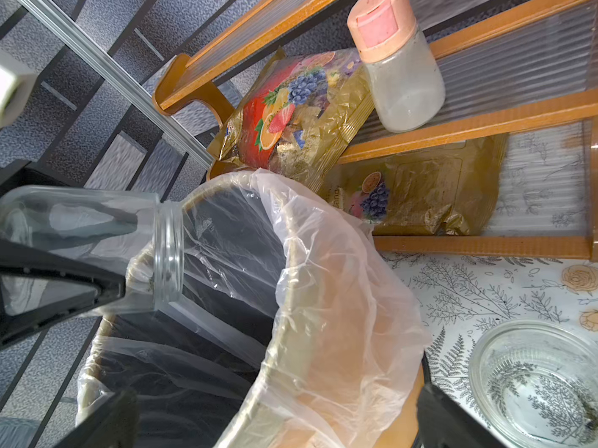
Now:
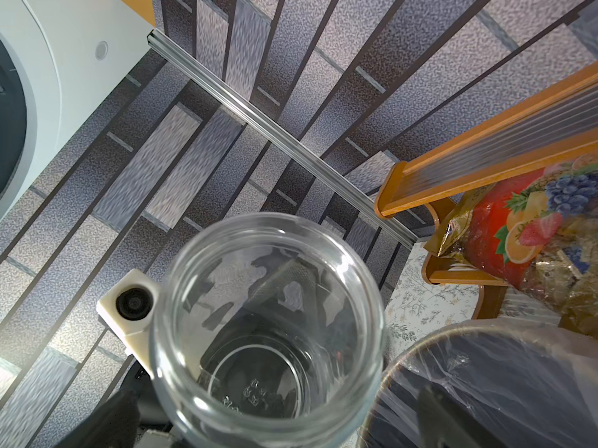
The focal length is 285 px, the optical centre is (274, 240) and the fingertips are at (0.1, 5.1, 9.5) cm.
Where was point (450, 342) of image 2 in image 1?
[196, 209]
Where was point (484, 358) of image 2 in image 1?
[226, 221]
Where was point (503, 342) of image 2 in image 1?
[232, 195]
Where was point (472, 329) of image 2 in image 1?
[211, 187]
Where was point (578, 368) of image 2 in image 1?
[262, 187]
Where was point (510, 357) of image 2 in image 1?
[243, 215]
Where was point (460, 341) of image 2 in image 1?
[205, 205]
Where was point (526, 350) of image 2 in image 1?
[244, 194]
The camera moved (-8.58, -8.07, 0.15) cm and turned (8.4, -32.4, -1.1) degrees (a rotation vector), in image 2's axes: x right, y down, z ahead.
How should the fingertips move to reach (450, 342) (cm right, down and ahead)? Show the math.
Same point in image 1: (196, 209)
Lens distortion: small, but non-square pixels can throw off triangulation
Depth ≈ 28.2 cm
Right of the camera ≈ 17.5 cm
Down from the camera ≈ 9.5 cm
Offset = (right, down, depth) - fingertips = (17.5, 9.5, 28.2) - (0.1, 5.1, 9.5) = (17.4, 4.4, 18.7) cm
Is that point where the fingertips would close? no
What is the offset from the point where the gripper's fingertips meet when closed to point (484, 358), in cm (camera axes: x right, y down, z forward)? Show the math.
Same point in image 1: (226, 221)
Lens distortion: small, but non-square pixels can throw off triangulation
Depth ≈ 26.9 cm
Right of the camera ≈ 19.9 cm
Down from the camera ≈ 10.5 cm
Offset = (right, down, depth) - fingertips = (19.9, 10.5, 26.9) - (0.1, 5.1, 9.5) = (19.8, 5.4, 17.4) cm
Is that point where the fingertips would close? no
